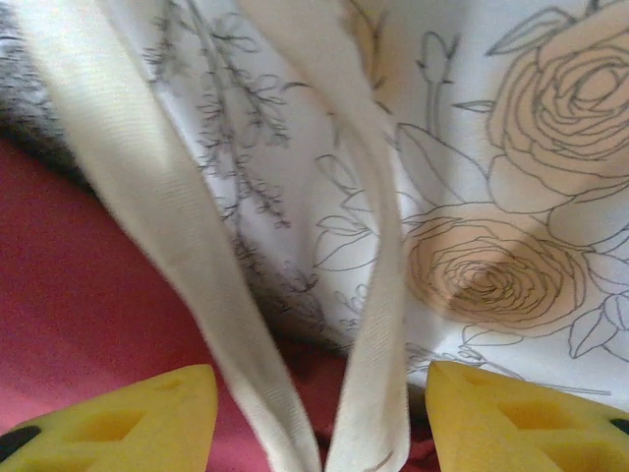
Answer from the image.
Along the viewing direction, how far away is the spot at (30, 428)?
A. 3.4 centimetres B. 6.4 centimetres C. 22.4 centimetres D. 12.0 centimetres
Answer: B
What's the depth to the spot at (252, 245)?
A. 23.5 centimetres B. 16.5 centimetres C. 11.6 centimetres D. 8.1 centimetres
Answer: C
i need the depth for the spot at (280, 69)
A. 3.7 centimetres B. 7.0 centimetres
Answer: B
